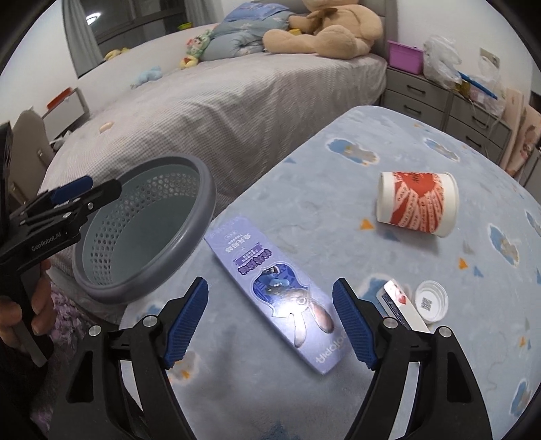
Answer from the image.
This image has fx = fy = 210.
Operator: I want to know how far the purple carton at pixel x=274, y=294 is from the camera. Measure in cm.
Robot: approximately 14.4cm
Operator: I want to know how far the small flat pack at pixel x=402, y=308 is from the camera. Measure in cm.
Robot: approximately 13.6cm
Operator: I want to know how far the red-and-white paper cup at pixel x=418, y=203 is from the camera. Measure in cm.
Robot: approximately 15.7cm
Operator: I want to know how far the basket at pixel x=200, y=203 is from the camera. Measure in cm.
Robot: approximately 22.8cm
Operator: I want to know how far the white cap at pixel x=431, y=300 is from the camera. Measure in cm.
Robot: approximately 14.5cm
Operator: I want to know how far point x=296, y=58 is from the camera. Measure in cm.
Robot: approximately 66.9cm
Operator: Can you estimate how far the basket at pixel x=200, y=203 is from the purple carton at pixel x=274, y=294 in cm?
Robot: approximately 14.1cm
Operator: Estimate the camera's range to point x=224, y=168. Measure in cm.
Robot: approximately 53.7cm
